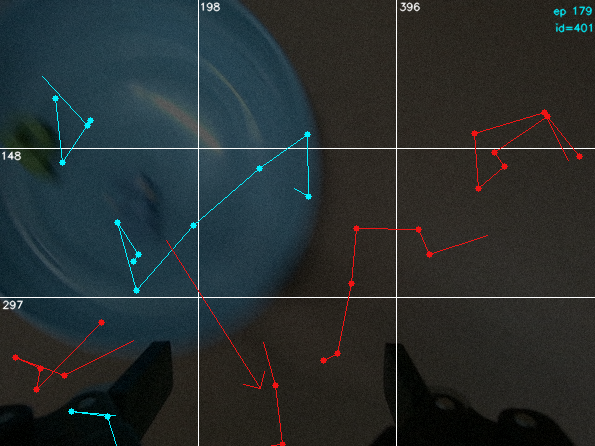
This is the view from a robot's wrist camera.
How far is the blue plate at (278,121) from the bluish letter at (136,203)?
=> 9.1 cm
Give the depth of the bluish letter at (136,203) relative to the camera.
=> 20.0 cm
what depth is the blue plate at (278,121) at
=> 18.9 cm
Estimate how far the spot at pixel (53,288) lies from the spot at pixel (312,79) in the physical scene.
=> 18.7 cm
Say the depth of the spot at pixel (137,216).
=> 20.1 cm
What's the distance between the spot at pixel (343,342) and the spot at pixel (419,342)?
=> 4.5 cm
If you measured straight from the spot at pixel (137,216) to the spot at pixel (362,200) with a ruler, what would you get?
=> 12.8 cm
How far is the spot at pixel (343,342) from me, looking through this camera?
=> 21.3 cm
